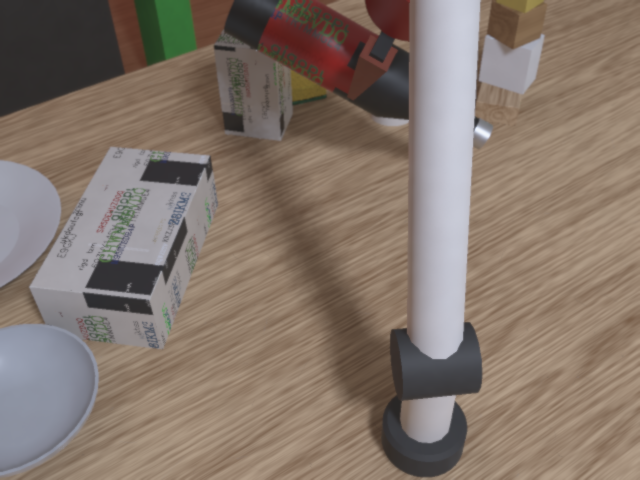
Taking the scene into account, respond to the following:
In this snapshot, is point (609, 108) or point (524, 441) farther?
point (609, 108)

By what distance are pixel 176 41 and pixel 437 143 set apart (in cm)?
209.8

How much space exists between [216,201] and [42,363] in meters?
0.27

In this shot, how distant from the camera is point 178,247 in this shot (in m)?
0.76

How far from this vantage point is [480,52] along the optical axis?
3.691 feet

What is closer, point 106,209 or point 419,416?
point 419,416

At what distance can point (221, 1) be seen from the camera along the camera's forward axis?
10.436 feet

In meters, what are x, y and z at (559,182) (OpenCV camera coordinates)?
(0.292, -0.070, 0.911)

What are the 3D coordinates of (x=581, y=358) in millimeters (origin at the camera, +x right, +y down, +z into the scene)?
(254, 115, 727)

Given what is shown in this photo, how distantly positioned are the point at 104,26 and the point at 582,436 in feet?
6.64

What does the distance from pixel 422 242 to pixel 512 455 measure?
0.838ft

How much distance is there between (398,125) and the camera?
99.9 centimetres

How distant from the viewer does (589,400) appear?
693 millimetres

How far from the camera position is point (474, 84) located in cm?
46.6

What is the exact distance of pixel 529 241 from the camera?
0.84 m

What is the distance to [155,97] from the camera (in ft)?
3.46

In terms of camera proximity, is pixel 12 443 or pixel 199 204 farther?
pixel 199 204
